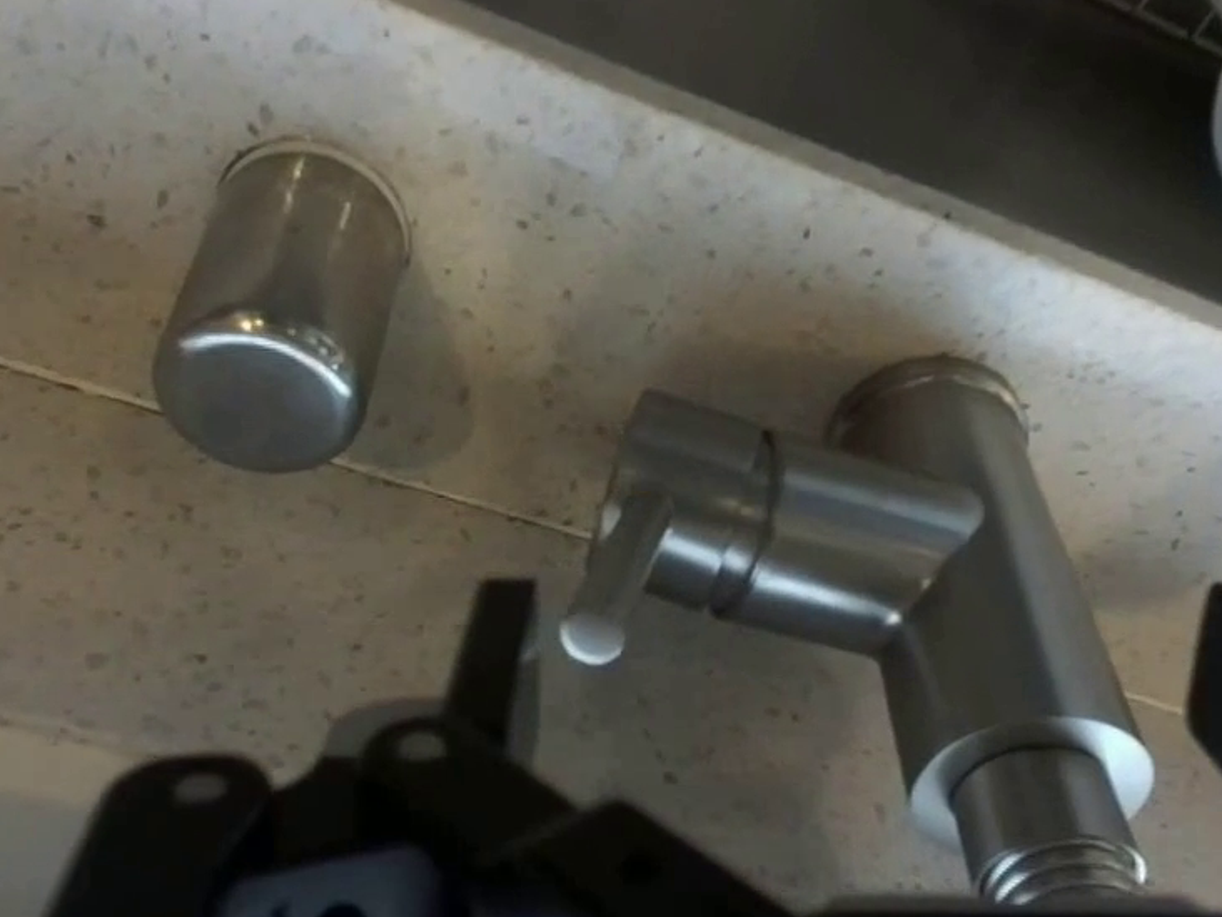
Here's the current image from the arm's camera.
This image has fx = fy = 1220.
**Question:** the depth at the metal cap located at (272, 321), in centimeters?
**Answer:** Around 23.7 cm

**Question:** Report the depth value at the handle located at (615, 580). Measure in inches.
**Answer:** Around 8.6 in

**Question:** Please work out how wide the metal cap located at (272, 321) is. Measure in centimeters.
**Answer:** Around 4.1 cm

